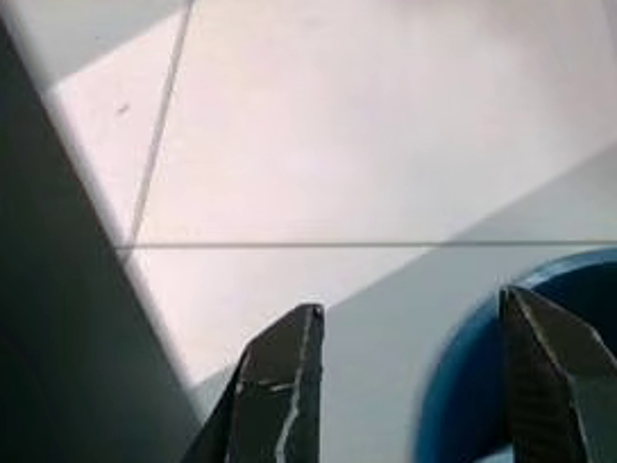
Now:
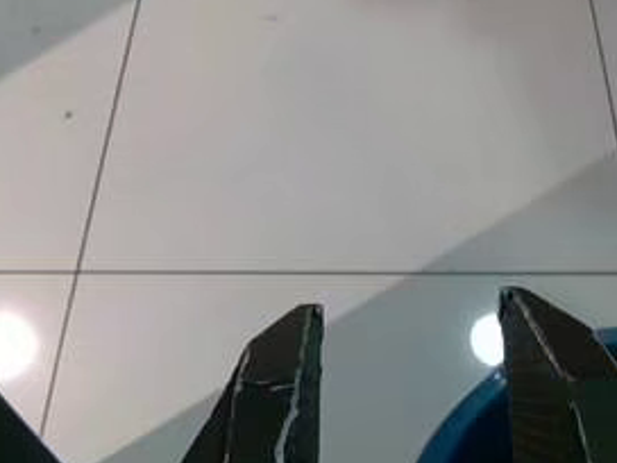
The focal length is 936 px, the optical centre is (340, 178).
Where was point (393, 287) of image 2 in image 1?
[422, 256]
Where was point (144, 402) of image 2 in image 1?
[193, 360]
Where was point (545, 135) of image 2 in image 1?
[566, 120]
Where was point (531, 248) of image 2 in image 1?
[553, 221]
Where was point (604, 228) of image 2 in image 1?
out of view
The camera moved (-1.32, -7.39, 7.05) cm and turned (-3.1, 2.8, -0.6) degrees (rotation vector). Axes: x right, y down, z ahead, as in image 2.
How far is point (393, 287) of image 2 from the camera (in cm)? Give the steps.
In image 1: (422, 256)
Lens distortion: small
Without the rotation = (422, 256) rotated by (3.1, -2.8, 0.6) degrees = (375, 206)
Disparity in y = 206 - 287 = -81 px
Pixels from centre = 206 - 178 = 28 px
Depth = (focal length * move down - pixels from centre * move ahead) / disparity = (936 * (-7.39) - 28 * 7.05) / (-81) = (-6917.04 - 197.4) / (-81) = -7114.44 / (-81) = 87.8 cm
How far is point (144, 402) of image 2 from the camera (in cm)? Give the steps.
In image 1: (193, 360)
Lens distortion: small
Without the rotation = (193, 360) rotated by (3.1, -2.8, 0.6) degrees = (146, 308)
Disparity in y = 308 - 402 = -94 px
Pixels from centre = 308 - 178 = 130 px
Depth = (focal length * move down - pixels from centre * move ahead) / disparity = (936 * (-7.39) - 130 * 7.05) / (-94) = (-6917.04 - 916.5) / (-94) = -7833.54 / (-94) = 83.3 cm
